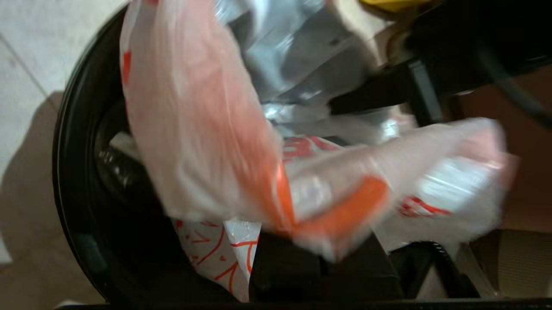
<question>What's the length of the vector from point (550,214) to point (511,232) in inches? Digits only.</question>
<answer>5.4</answer>
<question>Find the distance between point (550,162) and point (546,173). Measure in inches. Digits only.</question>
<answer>1.6</answer>
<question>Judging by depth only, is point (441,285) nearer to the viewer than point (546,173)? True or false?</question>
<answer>true</answer>
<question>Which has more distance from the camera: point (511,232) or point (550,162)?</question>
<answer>point (511,232)</answer>
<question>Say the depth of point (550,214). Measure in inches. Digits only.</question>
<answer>38.2</answer>
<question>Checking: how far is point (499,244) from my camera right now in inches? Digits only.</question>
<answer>40.7</answer>
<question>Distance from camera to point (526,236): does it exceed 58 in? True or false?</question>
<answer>false</answer>
